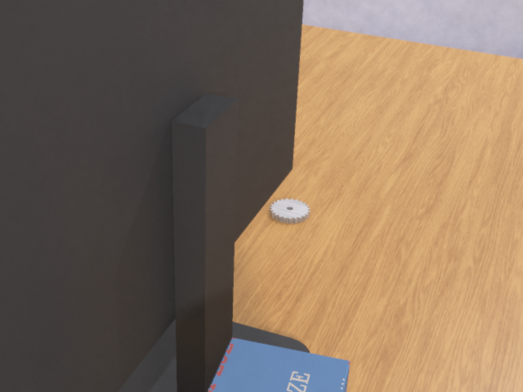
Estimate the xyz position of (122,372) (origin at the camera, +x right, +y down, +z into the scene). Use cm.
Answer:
(-9.4, 12.1, 52.7)

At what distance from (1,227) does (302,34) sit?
1.29 m

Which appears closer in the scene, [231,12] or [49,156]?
[49,156]

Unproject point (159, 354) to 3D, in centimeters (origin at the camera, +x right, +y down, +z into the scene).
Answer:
(-9.4, 14.6, 71.2)

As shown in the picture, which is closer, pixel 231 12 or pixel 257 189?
pixel 231 12

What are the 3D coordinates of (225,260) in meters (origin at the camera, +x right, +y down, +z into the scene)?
(-0.028, 0.050, 0.596)

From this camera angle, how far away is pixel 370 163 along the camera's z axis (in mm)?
1090

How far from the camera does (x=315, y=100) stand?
1288 millimetres

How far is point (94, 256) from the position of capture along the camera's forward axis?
17.89 inches

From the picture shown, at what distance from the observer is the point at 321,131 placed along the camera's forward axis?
3.872 ft

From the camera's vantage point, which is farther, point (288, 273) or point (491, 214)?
point (491, 214)

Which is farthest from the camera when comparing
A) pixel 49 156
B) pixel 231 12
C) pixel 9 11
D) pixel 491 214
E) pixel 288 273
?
pixel 491 214

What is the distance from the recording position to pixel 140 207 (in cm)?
49.9

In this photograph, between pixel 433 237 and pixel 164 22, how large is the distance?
546 millimetres

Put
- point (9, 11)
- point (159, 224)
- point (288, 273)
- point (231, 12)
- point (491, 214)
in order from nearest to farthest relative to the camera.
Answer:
point (9, 11), point (159, 224), point (231, 12), point (288, 273), point (491, 214)

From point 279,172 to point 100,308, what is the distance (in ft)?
1.11

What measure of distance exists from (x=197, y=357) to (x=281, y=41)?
29.0 centimetres

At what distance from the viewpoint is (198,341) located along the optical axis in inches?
23.41

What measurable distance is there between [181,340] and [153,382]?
99 mm

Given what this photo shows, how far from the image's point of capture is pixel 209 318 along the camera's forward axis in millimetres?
591

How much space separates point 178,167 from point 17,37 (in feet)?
0.64

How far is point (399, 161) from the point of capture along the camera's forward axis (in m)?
1.10

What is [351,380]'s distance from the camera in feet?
2.31
